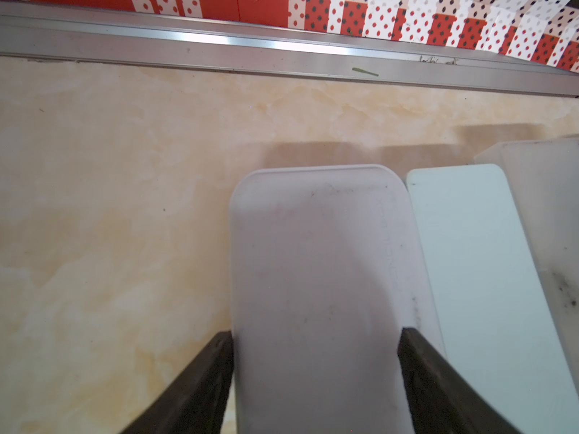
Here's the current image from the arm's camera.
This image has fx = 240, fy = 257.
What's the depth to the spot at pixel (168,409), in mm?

72 mm

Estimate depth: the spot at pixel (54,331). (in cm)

11.9 cm

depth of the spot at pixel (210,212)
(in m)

0.137 m

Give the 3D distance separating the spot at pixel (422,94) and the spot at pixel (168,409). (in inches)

8.5 in

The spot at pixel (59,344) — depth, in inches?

4.6 in

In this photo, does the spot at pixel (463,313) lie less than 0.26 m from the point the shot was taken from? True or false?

true

